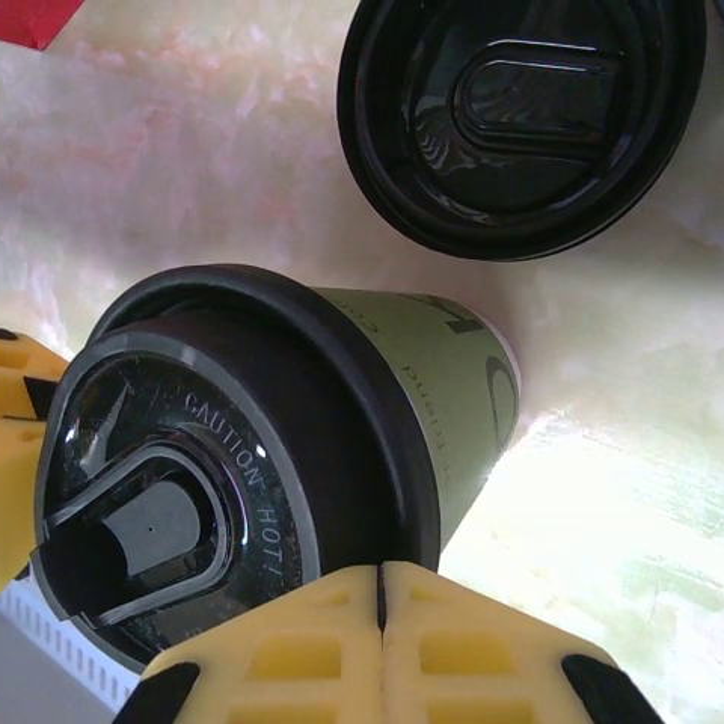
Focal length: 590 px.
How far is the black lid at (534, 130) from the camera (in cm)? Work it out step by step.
Real size ~ 8.7 cm
Endpoints: (340, 130), (682, 130)
Size in the image = 682 - 340 = 342 px
Distance = focal length * real size / size in the image = 590 * 8.7 / 342 = 15.0 cm
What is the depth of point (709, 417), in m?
0.17
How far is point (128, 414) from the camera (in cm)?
11.1
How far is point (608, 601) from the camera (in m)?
0.19
